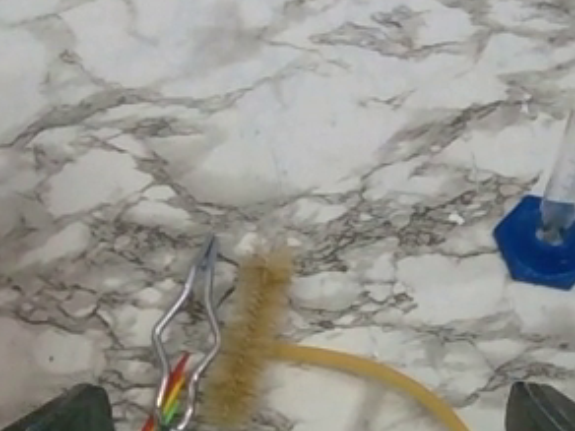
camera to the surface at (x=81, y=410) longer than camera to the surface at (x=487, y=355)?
No.
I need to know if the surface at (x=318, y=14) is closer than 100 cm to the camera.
Yes.
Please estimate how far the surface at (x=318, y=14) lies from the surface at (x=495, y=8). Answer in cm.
11.0 cm.
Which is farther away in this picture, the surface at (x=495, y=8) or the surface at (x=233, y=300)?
The surface at (x=495, y=8).
